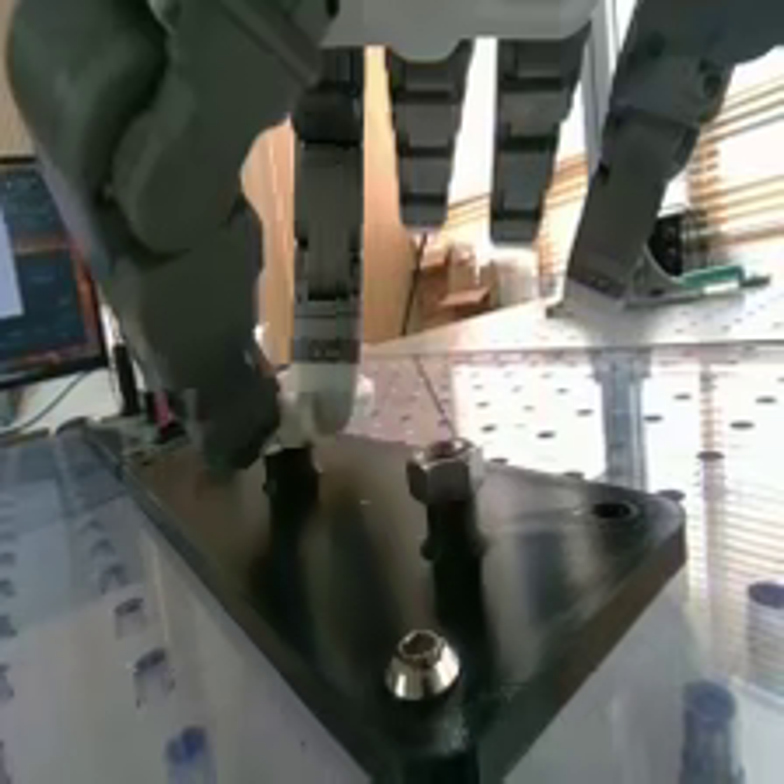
Find the true width of the larger nut @ column 446, row 470.
A grasp on the larger nut @ column 446, row 470 requires a jaw opening of about 0.5 inches.
I'm trying to tell which is farther from the camera, the larger nut @ column 446, row 470 or the monitor @ column 50, row 320.
Depth comparison of the larger nut @ column 446, row 470 and the monitor @ column 50, row 320: the farther is the monitor.
Measure the straight-line distance from the larger nut @ column 446, row 470 to the monitor @ column 50, row 320.
Between the larger nut @ column 446, row 470 and the monitor @ column 50, row 320, the distance is 41.4 inches.
